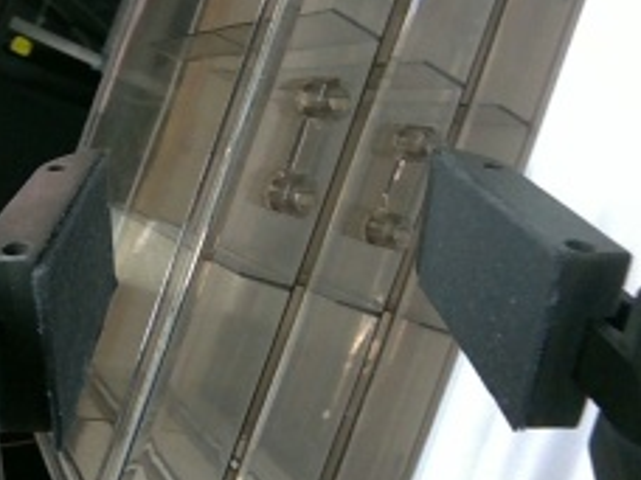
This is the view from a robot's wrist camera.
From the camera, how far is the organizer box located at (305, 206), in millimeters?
Roughly 164 millimeters.
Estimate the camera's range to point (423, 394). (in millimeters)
208 millimeters from the camera.
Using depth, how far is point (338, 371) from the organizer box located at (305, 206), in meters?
My estimate is 0.053 meters.
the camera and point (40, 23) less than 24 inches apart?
No.
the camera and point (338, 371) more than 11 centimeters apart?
Yes.
